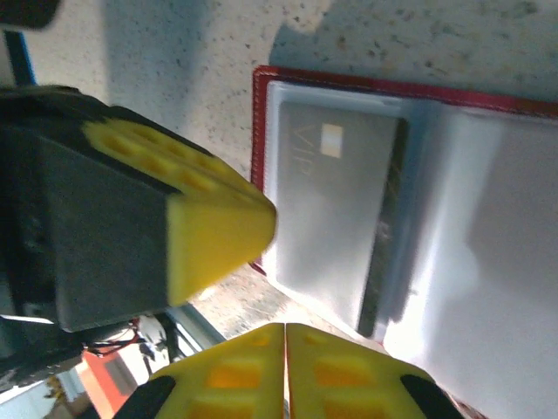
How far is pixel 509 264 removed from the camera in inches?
3.72

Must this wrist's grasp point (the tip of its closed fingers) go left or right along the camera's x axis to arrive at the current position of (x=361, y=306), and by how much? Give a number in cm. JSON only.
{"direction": "right", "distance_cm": 3.0}

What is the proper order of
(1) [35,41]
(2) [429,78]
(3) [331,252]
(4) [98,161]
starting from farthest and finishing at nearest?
(1) [35,41]
(3) [331,252]
(2) [429,78]
(4) [98,161]

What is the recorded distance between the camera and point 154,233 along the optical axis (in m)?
0.089

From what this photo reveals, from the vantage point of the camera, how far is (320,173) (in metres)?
0.127

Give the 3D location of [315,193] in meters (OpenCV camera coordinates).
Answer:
(0.013, -0.008, 0.132)

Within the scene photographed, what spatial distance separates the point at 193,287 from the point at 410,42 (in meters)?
0.098

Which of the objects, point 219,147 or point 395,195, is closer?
point 395,195

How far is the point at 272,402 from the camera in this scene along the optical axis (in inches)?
2.19

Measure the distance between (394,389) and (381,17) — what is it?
105 millimetres

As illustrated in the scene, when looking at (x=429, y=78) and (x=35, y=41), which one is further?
(x=35, y=41)

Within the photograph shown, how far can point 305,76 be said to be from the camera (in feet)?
0.441

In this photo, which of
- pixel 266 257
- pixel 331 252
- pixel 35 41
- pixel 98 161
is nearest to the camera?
pixel 98 161

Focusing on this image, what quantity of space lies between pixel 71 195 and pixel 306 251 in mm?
90

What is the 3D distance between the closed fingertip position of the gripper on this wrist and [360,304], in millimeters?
49

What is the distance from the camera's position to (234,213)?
99 mm

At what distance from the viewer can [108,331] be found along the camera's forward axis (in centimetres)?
35.5

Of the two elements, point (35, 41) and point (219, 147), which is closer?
point (219, 147)

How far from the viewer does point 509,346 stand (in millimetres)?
100

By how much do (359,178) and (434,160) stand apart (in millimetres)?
25

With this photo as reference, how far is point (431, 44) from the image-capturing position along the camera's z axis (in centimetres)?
9.9

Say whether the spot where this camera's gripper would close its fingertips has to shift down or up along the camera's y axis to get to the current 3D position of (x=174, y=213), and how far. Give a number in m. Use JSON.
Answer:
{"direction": "up", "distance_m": 0.035}

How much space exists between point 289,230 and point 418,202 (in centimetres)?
5.9

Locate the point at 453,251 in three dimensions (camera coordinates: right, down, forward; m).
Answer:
(0.053, 0.012, 0.105)

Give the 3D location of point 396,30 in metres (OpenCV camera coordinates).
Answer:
(0.036, -0.056, 0.105)

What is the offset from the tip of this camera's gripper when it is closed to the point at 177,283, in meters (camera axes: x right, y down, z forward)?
(-0.030, -0.015, 0.002)

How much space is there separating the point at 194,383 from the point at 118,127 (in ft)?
0.268
